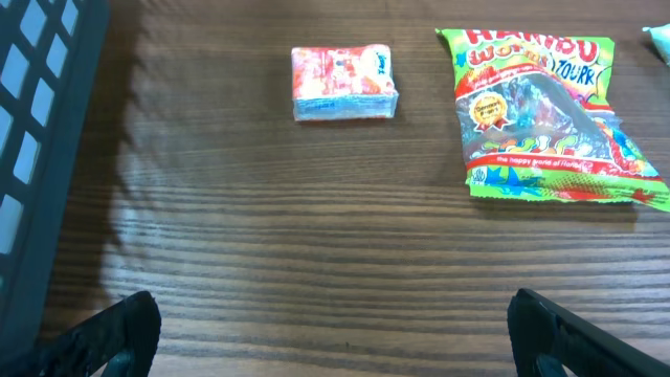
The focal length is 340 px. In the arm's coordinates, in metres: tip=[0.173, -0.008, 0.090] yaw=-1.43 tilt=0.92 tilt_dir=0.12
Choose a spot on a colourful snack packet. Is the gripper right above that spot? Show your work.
Colourful snack packet: pixel (550, 151)
Where the gripper would land: (326, 334)
Error right in the picture ≈ 0.138 m
Error up in the picture ≈ 0.106 m
Picture right, in the arm's axes = (cos(yaw), sin(yaw)) = (cos(-1.43), sin(-1.43)) = (0.140, -0.990)
Picture up, in the arm's axes = (-sin(yaw), cos(yaw)) = (0.990, 0.140)
Move = error right × picture right + error up × picture up = 0.138 × (0.140, -0.990) + 0.106 × (0.990, 0.140) = (0.124, -0.122) m
Target = tip + move = (0.173, -0.008) + (0.124, -0.122) = (0.297, -0.130) m
Length of the move = √(0.124² + (-0.122)²) = 0.174 m
Lined up (within 0.02 m)? 0.174 ≥ 0.02, so no
